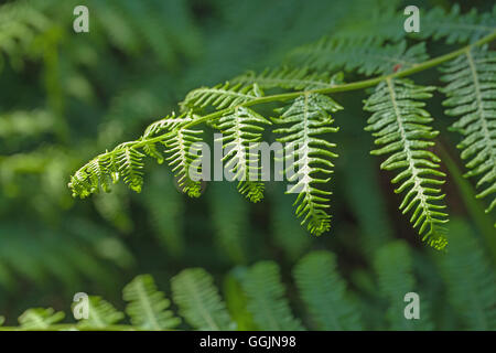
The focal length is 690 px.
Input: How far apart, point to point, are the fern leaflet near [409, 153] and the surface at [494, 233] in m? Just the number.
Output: 0.134
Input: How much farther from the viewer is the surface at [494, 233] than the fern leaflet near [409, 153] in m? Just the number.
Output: 0.105
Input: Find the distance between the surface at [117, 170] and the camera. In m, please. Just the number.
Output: 0.291
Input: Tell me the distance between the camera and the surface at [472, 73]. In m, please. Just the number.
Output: 0.315
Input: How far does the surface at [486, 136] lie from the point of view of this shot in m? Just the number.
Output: 0.290
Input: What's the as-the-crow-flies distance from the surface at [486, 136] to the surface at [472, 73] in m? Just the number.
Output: 0.040
